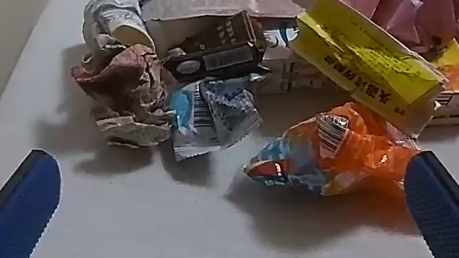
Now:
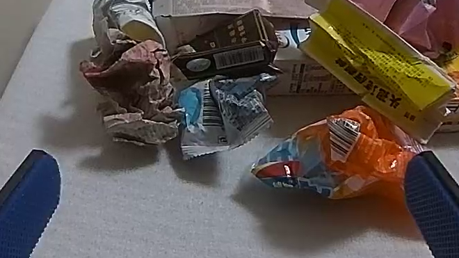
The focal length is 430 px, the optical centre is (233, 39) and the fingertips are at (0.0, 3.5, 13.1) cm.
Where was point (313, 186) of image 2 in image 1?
[305, 183]
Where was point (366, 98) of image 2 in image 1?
[355, 94]
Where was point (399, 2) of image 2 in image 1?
out of view
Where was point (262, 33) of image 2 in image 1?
[250, 33]
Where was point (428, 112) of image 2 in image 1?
[417, 106]
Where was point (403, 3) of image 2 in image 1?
out of view
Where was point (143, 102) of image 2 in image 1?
[134, 106]
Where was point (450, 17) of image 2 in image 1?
[439, 11]
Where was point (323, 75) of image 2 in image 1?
[313, 73]
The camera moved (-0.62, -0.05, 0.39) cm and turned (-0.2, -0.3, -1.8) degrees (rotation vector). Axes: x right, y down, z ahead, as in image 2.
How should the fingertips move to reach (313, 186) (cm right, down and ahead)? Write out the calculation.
Same point in image 1: (305, 183)
Lens distortion: too large to triangulate
Estimated depth ~ 23.9 cm
Right of the camera ~ 4.7 cm
Down from the camera ~ 8.6 cm
From the fingertips = (right, down, depth) - fingertips = (4.7, 8.6, 23.9) - (0.0, 3.5, 13.1) = (4.7, 5.1, 10.8) cm
Between the fingers? no
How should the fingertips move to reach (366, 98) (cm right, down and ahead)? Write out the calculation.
Same point in image 1: (355, 94)
Lens distortion: too large to triangulate
Estimated depth ~ 28.0 cm
Right of the camera ~ 9.0 cm
Down from the camera ~ 4.0 cm
From the fingertips = (right, down, depth) - fingertips = (9.0, 4.0, 28.0) - (0.0, 3.5, 13.1) = (9.0, 0.5, 14.9) cm
Between the fingers? no
